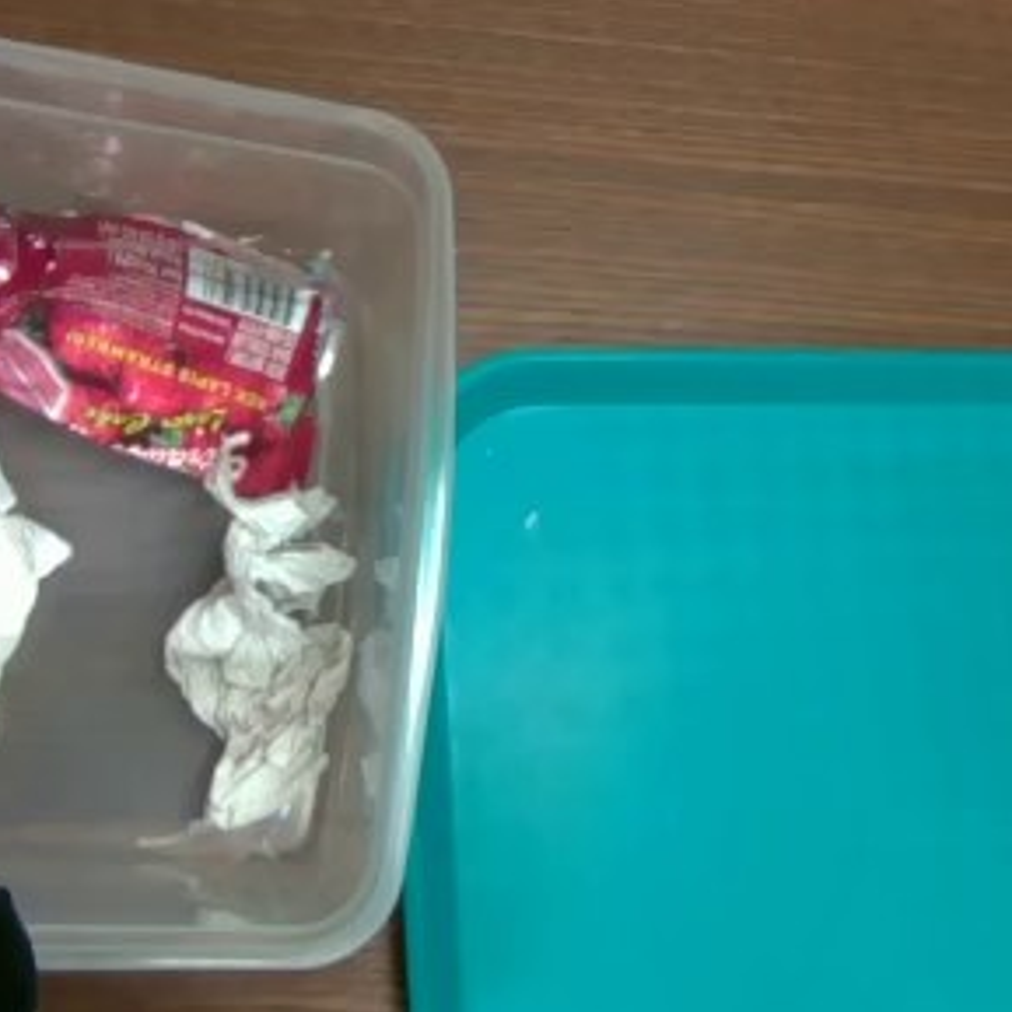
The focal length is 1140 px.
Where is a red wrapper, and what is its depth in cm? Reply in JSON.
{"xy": [117, 316], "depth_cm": 31.2}
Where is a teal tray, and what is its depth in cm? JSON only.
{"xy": [856, 719], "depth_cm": 36.8}
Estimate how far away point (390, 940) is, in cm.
32.5
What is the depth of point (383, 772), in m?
0.235
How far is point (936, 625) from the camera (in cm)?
38.1
